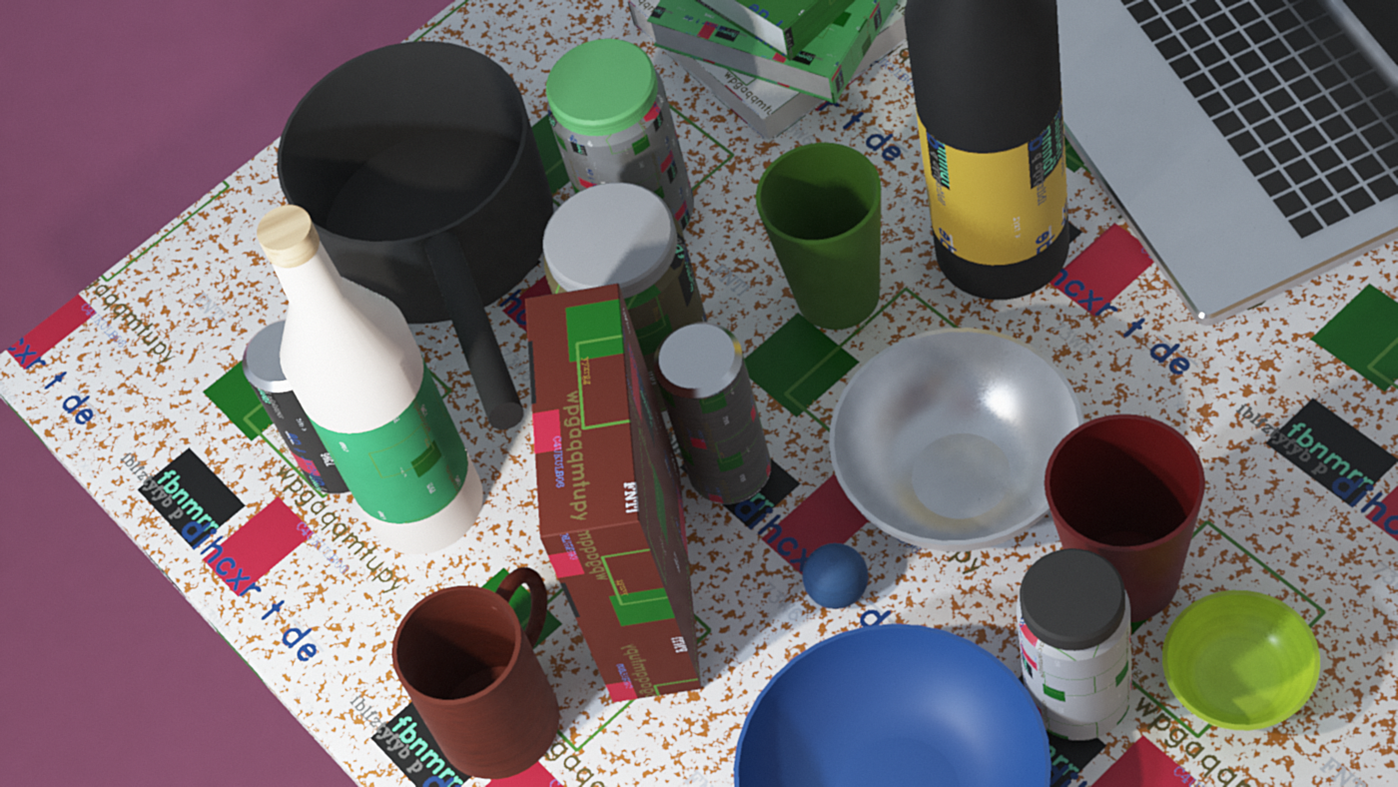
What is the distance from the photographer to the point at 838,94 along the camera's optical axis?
5.350 ft

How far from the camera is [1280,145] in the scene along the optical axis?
61.88 inches

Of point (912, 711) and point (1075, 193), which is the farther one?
point (1075, 193)

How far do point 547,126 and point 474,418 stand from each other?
0.794 feet

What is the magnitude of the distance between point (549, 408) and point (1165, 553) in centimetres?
35.1

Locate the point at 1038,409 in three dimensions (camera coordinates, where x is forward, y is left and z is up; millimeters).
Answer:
(1484, -209, -10)

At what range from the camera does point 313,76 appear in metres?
2.746

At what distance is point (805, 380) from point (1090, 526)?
0.219 metres

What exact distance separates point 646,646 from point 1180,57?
1.855 feet

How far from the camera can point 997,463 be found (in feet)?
4.886

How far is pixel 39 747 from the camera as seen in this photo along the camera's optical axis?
92.00 inches

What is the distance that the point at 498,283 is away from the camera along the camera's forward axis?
1.611 meters

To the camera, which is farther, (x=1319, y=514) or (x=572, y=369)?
(x=1319, y=514)

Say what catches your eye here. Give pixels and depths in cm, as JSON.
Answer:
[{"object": "bottle", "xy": [369, 395], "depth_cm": 137.5}, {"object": "mug", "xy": [468, 659], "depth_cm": 145.4}]

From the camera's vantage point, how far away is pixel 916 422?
4.948 ft

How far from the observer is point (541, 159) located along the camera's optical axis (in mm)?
1682

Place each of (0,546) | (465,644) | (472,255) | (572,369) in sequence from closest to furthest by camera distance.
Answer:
1. (572,369)
2. (465,644)
3. (472,255)
4. (0,546)

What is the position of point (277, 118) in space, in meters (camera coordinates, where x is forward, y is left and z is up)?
(2.721, 0.477, 0.311)
